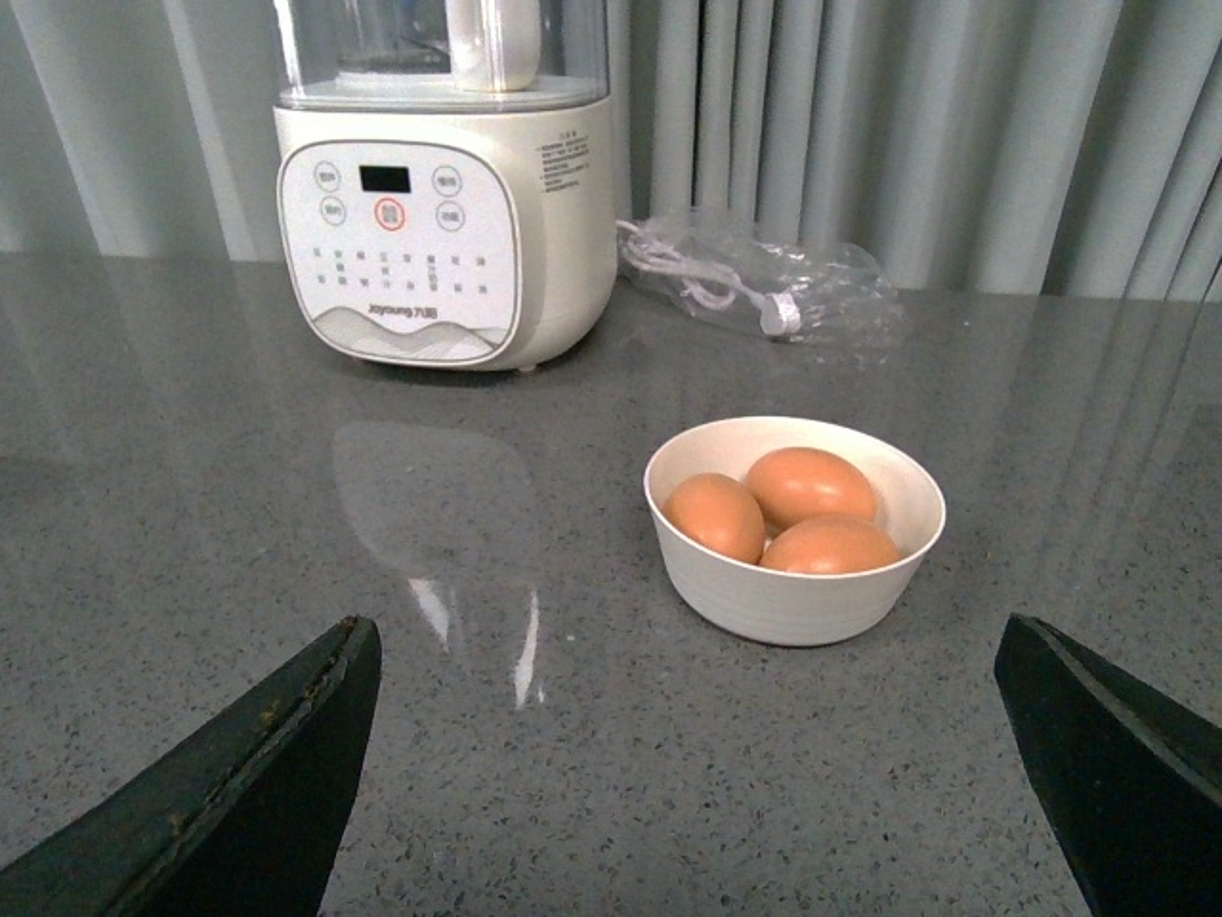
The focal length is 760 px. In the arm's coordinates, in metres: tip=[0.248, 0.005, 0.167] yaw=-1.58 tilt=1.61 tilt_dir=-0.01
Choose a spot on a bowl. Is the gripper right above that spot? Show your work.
Bowl: at (770, 606)
Where the gripper would land: below the image
Gap right in the image ~ 0.045 m
Gap up in the image ~ 0.140 m
Image right, in the arm's axes = (cos(yaw), sin(yaw)) = (cos(-1.58), sin(-1.58)) = (-0.009, -1.000)
Image up, in the arm's axes = (-sin(yaw), cos(yaw)) = (1.000, -0.009)
Move = gap right * image right + gap up * image up = 0.045 * (-0.009, -1.000) + 0.140 * (1.000, -0.009) = (0.140, -0.046) m
Goal = tip + move = (0.248, 0.005) + (0.140, -0.046) = (0.388, -0.041) m
Length of the move = sqrt(0.140**2 + (-0.046)**2) = 0.147 m
Lined up (within 0.02 m)? 0.147 >= 0.02, so no
